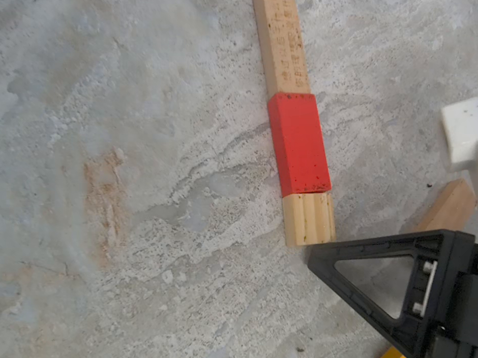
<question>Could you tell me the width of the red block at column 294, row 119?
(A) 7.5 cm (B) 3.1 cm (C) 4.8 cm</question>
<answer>(B)</answer>
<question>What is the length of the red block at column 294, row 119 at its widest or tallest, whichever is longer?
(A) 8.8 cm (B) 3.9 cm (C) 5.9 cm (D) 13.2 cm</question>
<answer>(C)</answer>
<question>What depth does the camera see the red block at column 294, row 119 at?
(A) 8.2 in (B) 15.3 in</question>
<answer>(A)</answer>
